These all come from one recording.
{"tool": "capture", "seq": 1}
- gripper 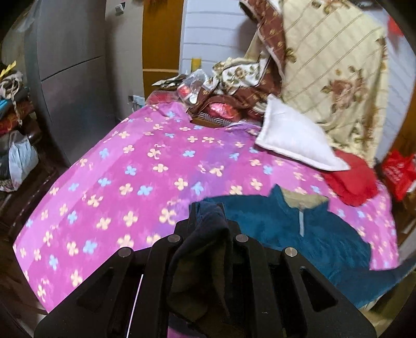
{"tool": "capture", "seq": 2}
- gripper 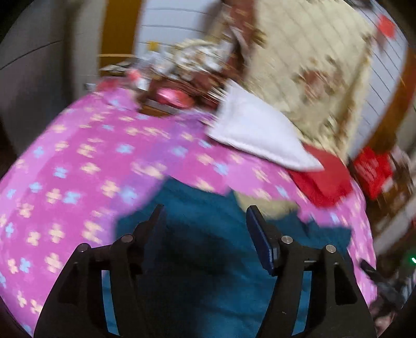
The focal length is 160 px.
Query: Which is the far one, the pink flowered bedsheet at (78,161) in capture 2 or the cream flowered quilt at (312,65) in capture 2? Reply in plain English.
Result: Farther: the cream flowered quilt
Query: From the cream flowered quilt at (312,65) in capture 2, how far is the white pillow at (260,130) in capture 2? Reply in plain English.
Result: ~49 cm
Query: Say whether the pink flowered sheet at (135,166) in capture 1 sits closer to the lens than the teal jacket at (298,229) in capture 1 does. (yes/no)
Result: No
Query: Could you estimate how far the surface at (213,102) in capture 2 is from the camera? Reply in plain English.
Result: It's 66 cm away.
